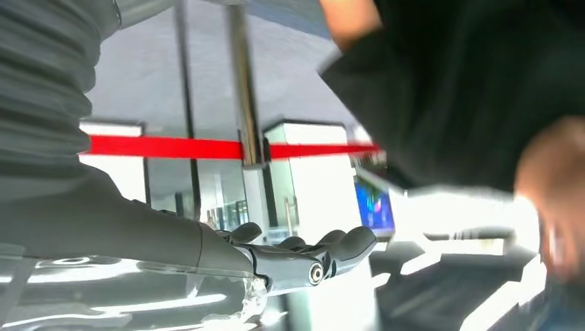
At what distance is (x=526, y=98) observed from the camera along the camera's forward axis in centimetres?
43.6
